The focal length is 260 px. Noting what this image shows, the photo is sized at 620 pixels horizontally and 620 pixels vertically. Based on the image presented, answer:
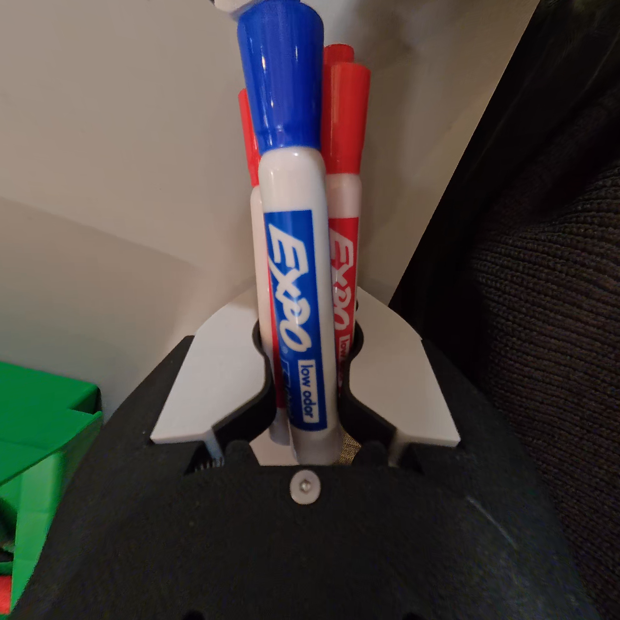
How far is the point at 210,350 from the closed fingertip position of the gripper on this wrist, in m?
0.069

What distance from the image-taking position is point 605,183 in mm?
124

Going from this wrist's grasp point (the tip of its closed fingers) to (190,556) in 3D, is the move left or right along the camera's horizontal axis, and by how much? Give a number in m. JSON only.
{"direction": "left", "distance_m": 0.018}

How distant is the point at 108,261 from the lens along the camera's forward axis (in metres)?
0.135

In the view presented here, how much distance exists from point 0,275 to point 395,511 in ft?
0.662

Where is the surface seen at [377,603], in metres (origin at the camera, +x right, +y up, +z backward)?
(0.010, -0.042, -0.038)

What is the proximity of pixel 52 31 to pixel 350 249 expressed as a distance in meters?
0.157

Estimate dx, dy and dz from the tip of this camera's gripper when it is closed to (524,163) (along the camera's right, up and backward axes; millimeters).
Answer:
(135, 82, -18)

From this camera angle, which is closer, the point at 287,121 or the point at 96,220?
the point at 287,121

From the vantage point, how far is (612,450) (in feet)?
0.401

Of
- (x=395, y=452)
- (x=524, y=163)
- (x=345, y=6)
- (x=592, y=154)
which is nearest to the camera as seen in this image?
(x=395, y=452)

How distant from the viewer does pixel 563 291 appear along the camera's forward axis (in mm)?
129

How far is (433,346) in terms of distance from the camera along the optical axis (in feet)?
0.295

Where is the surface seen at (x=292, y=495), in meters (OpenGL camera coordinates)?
(-0.003, -0.035, -0.049)

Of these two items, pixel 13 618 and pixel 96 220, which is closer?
pixel 13 618

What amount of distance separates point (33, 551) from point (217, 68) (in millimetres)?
234

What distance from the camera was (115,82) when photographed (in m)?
0.114

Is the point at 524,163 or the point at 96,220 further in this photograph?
the point at 524,163

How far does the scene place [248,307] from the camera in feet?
0.353

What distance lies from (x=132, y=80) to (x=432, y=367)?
0.558ft

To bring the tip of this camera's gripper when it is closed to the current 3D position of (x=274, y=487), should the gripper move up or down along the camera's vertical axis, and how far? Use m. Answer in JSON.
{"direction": "down", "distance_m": 0.043}

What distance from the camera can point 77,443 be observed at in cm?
11.7

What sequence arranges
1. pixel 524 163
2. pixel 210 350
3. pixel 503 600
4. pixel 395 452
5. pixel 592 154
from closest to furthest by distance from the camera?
pixel 503 600, pixel 395 452, pixel 210 350, pixel 592 154, pixel 524 163

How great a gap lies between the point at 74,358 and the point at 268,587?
0.169 metres

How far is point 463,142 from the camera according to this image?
12.9cm

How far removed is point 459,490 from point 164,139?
167 millimetres

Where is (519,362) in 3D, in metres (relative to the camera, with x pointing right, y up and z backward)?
(0.114, -0.029, -0.142)
